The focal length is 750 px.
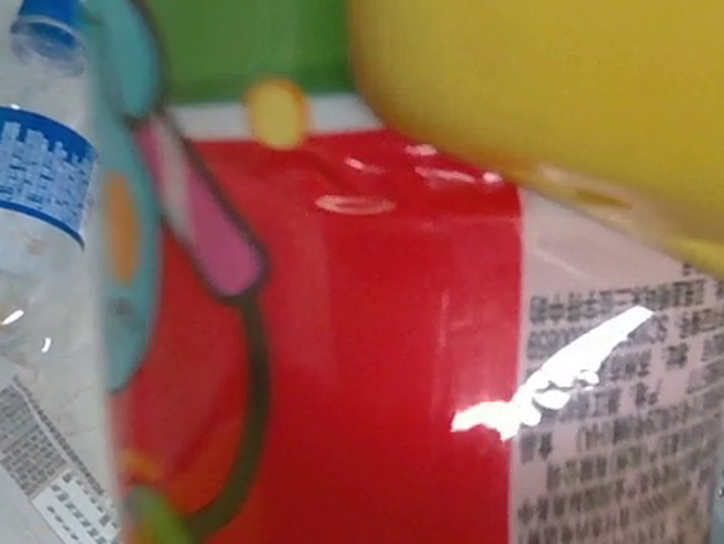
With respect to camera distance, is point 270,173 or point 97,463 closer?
point 270,173

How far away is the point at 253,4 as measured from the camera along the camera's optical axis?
0.146 feet

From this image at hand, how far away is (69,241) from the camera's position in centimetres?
28.9

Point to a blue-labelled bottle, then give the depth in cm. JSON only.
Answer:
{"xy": [8, 186], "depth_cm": 27.4}

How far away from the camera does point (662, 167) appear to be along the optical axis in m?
0.038

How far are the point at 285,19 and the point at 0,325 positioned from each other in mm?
308

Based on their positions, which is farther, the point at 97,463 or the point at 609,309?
the point at 97,463

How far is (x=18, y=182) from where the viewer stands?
0.276m

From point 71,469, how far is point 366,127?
250mm

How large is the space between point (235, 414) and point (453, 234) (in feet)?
0.062

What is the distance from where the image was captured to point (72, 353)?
32.8cm

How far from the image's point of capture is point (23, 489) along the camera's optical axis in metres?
0.239

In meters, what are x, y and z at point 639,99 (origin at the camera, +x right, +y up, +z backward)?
(0.014, 0.009, -0.038)

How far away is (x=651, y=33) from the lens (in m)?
0.037

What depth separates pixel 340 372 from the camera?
0.047 m

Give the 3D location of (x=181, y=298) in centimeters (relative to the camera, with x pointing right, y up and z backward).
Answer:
(-1.2, -0.2, -5.0)

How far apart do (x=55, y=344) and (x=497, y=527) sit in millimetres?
310
